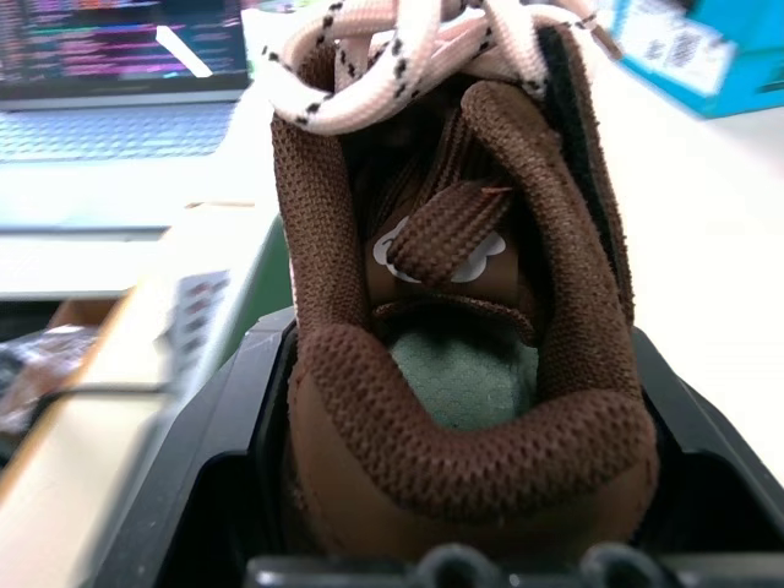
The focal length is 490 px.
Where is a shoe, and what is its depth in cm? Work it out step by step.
Pixel: (467, 409)
Endpoints: (295, 300), (632, 291)
Size in pixels = sqrt((632 - 295)^2 + (300 - 291)^2) = 337 px
True size ≈ 4.7 cm
Depth = focal length * true size / size in pixels = 490 * 4.7 / 337 = 6.8 cm
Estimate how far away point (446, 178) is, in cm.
6.9
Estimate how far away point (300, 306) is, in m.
0.067
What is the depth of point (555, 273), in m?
0.062
